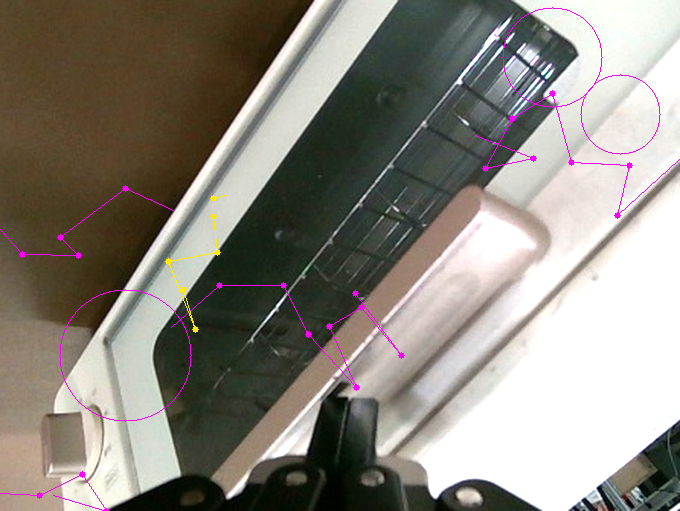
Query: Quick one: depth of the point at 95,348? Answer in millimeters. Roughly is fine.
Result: about 330 mm
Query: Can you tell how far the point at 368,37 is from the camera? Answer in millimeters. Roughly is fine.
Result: about 225 mm
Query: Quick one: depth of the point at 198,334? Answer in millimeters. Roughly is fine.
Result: about 274 mm
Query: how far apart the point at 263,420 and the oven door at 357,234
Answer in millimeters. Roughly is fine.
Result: about 79 mm
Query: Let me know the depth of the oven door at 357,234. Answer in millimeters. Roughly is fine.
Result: about 218 mm
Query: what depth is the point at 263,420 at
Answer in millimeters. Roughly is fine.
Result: about 165 mm
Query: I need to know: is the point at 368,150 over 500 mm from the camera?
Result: no
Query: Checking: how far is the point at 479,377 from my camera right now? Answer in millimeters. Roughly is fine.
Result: about 155 mm
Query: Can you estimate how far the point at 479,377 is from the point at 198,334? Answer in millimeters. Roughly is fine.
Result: about 156 mm
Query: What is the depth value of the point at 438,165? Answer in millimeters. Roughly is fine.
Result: about 188 mm
